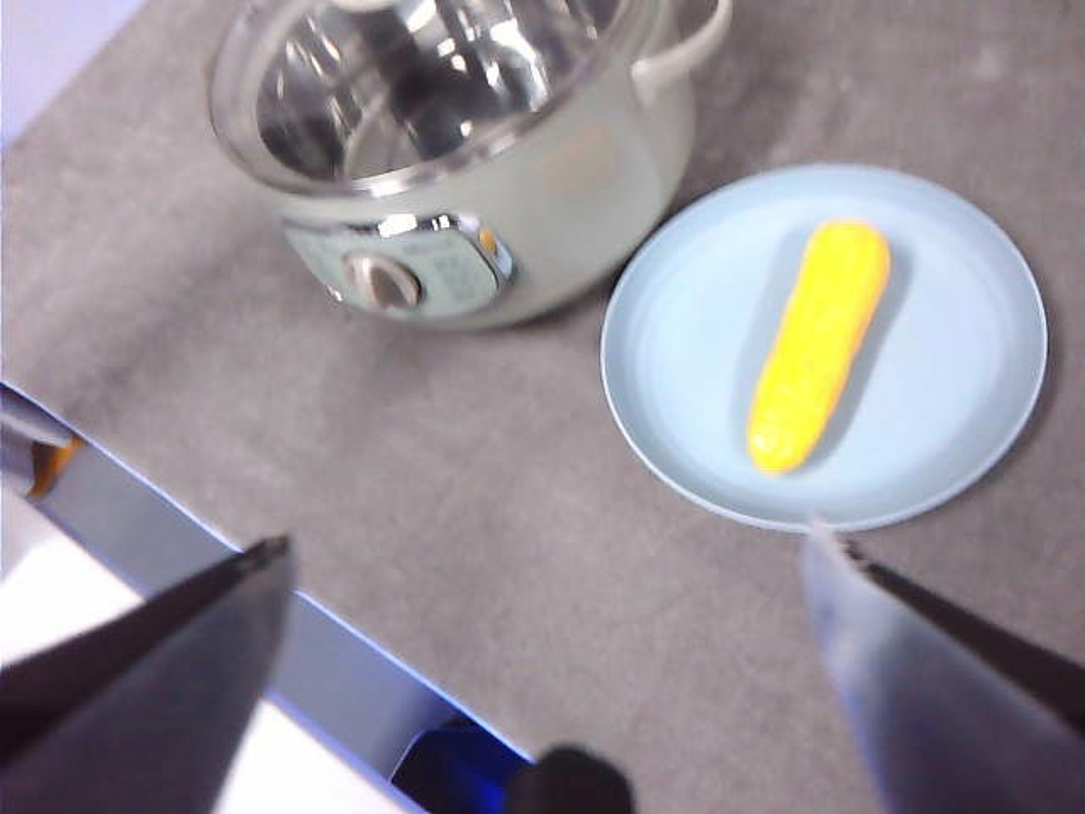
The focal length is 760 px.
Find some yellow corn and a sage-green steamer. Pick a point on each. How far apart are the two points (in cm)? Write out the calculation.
Yellow corn: pixel (817, 345), depth ~ 34.6 cm
Sage-green steamer: pixel (577, 189), depth ~ 36.0 cm
Offset in the image plane ~ 13.2 cm
Depth offset = 36.0 - 34.6 = 1.4 cm
Total distance = sqrt(offset in the image plane**2 + depth offset**2) = sqrt(13.2**2 + 1.4**2) = 13.3 cm
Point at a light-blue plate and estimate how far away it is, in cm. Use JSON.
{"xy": [967, 324], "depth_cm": 36.4}
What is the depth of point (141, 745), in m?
0.088
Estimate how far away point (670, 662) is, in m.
0.341
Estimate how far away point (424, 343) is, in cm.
46.6
